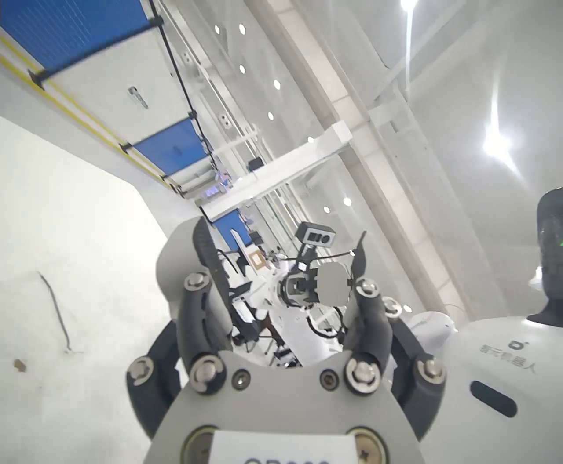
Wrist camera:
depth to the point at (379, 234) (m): 4.95
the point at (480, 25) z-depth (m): 2.16
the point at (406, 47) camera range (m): 3.02
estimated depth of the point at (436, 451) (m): 0.25
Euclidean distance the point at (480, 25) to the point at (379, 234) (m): 3.82
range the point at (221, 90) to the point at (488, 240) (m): 6.45
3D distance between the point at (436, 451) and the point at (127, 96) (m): 3.43
